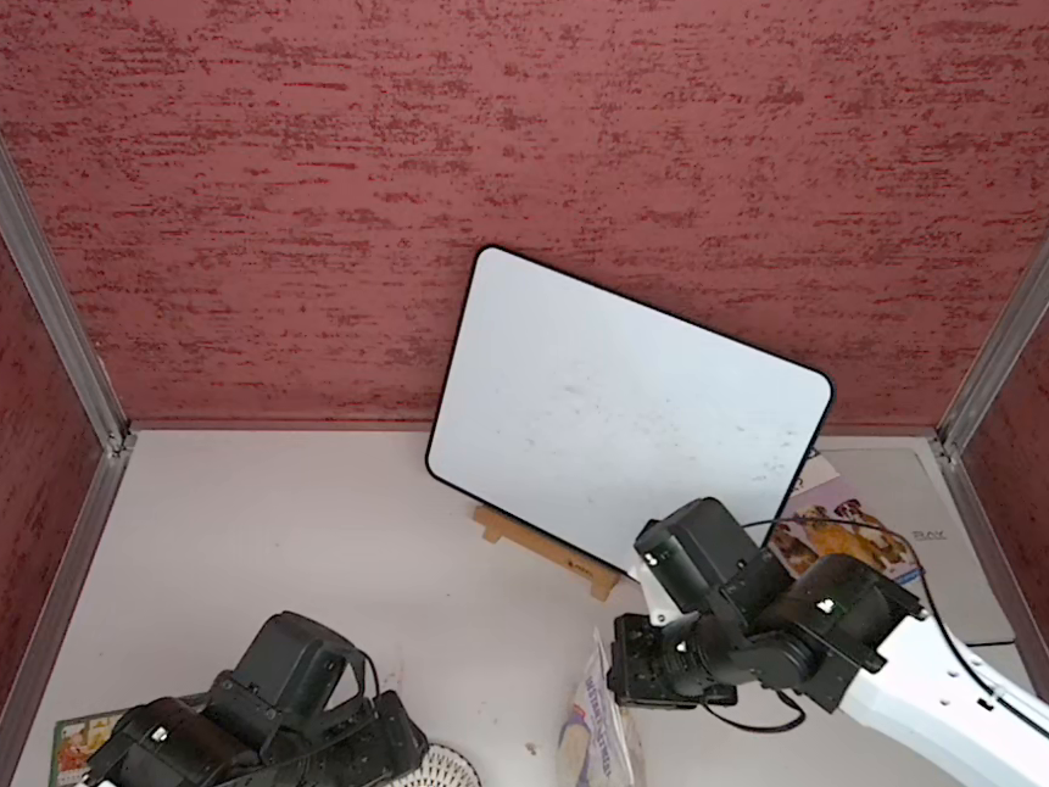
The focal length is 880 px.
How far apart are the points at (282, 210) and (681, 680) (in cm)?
70.6
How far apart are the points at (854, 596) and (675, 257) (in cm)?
64.4
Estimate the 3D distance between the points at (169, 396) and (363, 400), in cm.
27.0
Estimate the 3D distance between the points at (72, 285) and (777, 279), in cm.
87.3
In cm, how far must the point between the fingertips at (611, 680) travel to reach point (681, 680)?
12.8
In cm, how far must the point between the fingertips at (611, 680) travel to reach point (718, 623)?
18.4
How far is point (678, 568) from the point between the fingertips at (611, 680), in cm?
20.6
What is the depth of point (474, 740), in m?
0.944
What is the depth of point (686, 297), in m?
1.104
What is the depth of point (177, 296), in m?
1.108
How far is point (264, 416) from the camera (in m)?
1.267
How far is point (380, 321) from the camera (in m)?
1.130
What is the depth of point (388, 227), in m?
1.025
